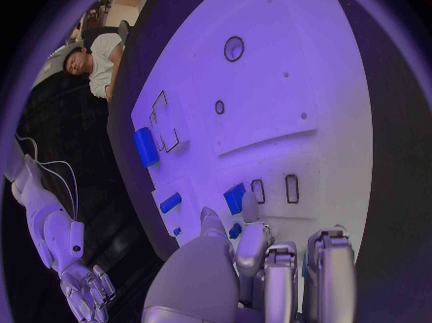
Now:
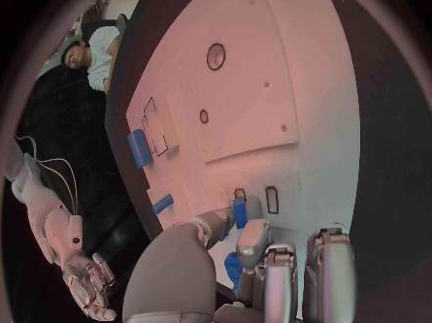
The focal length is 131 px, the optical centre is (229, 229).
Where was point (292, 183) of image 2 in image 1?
[312, 171]
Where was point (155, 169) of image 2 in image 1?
[162, 168]
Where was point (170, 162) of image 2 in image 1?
[179, 159]
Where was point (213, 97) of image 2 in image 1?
[230, 87]
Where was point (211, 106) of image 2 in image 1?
[227, 96]
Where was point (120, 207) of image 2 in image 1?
[122, 214]
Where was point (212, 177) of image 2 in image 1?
[226, 170]
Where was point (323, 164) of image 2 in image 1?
[340, 151]
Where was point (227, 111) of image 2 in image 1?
[246, 100]
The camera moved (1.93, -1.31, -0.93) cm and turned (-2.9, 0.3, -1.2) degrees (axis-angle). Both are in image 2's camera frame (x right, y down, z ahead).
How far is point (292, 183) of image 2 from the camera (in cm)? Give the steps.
Same point in image 1: (312, 171)
Lens distortion: too large to triangulate
Estimated depth ≈ 11.0 cm
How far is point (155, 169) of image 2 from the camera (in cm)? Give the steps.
Same point in image 1: (162, 168)
Lens distortion: too large to triangulate
Estimated depth ≈ 23.9 cm
